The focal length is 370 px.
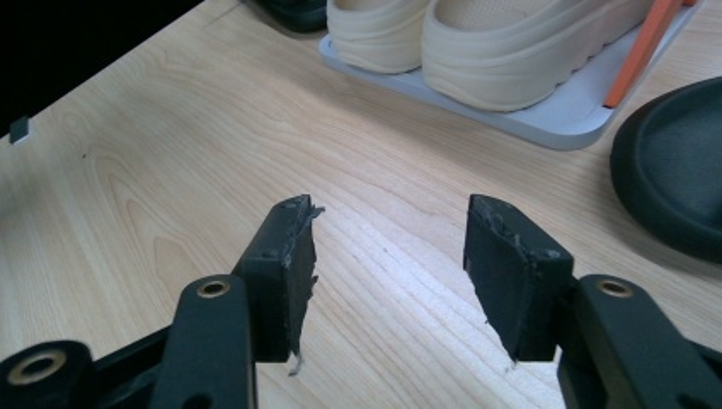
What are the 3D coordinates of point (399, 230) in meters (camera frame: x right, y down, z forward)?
(0.023, 0.016, 0.214)

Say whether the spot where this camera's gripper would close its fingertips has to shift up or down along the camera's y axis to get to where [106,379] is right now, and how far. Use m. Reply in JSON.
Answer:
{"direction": "down", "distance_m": 0.021}

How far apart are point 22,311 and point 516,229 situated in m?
0.330

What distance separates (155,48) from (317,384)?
1.488ft

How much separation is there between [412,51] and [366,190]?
108mm

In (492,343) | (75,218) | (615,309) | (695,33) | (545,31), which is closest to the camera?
(615,309)

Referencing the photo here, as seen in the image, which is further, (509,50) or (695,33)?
(695,33)

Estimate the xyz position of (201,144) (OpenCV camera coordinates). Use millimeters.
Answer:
(-135, -51, 314)

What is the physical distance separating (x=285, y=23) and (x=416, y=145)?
0.229 meters

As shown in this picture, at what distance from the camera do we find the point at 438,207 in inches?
8.52

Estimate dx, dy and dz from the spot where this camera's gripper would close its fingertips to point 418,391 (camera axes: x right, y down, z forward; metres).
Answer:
(0.017, 0.077, 0.052)

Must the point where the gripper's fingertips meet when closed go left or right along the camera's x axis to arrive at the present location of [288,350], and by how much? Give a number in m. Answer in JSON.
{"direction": "left", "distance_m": 0.023}

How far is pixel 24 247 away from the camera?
0.297 metres

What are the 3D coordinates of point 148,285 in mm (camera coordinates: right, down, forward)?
(-138, 53, 240)

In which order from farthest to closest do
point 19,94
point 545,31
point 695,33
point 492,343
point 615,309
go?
point 19,94 > point 695,33 > point 545,31 > point 492,343 > point 615,309

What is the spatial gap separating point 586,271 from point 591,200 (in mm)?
42

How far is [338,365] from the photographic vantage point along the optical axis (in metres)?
0.180

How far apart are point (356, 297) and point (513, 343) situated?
128 mm

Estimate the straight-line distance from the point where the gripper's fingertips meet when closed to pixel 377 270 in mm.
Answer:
96

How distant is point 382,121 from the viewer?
27.1 centimetres

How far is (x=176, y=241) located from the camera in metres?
0.257

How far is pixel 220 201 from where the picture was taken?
267 millimetres

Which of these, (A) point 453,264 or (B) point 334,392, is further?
(A) point 453,264

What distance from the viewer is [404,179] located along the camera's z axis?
0.770 ft

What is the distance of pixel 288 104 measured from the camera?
0.313 metres

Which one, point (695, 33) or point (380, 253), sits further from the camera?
point (695, 33)

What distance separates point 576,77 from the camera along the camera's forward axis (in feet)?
0.755
